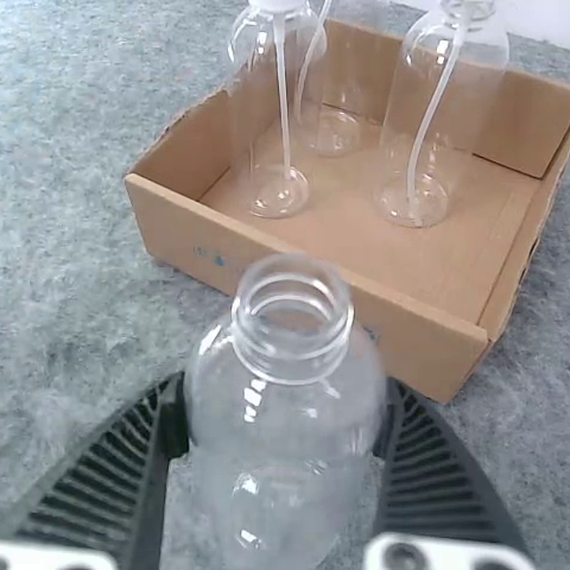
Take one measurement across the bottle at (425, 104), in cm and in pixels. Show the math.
Physical size ~ 4.5 cm
Edge pixels: (391, 93), (483, 124)
Size in the image = sqrt((483 - 391)**2 + (124 - 93)**2) = 97 px
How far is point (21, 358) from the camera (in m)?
0.239
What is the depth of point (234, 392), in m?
0.110
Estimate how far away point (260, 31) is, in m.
0.214
